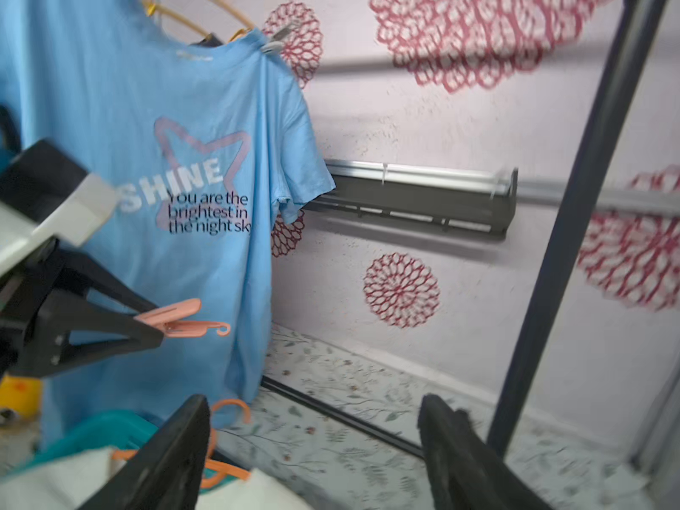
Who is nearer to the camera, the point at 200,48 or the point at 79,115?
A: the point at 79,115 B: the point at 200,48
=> A
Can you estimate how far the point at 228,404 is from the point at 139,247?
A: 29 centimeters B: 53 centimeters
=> A
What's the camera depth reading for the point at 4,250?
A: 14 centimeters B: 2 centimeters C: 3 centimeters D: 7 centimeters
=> A
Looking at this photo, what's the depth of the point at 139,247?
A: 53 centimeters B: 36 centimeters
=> B
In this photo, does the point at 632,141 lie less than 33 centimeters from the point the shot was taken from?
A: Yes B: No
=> B
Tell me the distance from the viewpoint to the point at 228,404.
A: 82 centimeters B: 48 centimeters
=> B
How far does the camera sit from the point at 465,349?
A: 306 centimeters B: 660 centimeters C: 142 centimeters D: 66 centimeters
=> D
